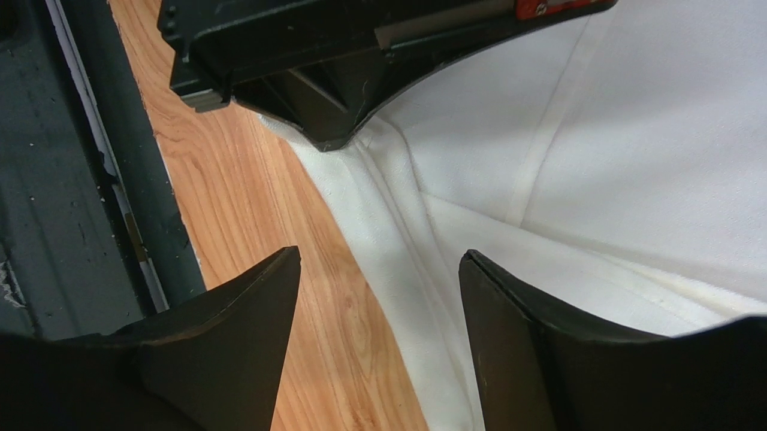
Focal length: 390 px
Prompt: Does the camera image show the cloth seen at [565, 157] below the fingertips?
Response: no

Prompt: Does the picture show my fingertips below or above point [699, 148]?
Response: below

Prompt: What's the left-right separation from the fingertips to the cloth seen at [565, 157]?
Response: right: 9.2cm

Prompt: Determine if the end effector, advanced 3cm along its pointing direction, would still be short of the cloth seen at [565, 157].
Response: yes

